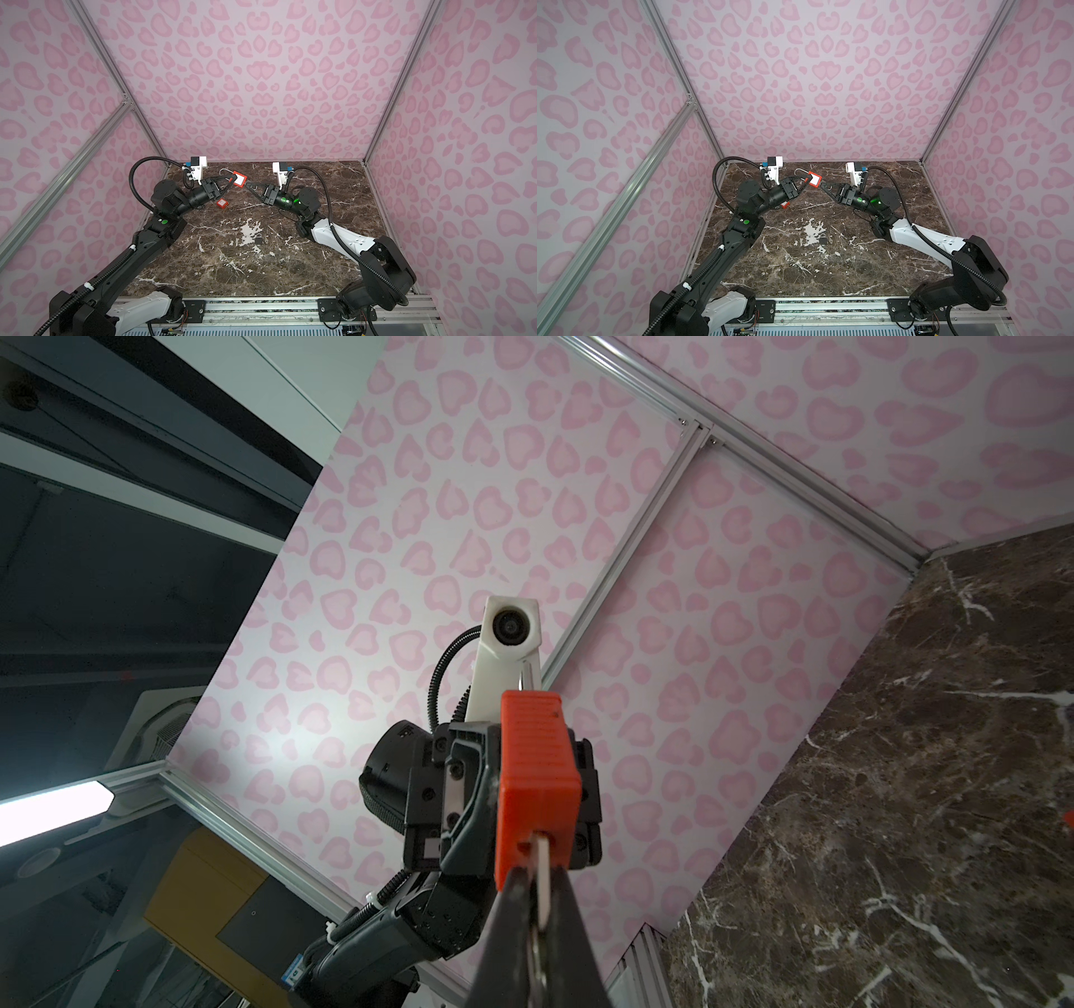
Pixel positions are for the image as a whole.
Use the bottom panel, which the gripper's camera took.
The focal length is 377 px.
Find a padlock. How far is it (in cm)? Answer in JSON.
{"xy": [537, 760], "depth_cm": 10.0}
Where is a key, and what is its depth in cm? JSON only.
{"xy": [543, 885], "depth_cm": 8.3}
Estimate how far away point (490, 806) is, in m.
0.137
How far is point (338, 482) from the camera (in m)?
0.700
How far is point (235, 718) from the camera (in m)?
0.730
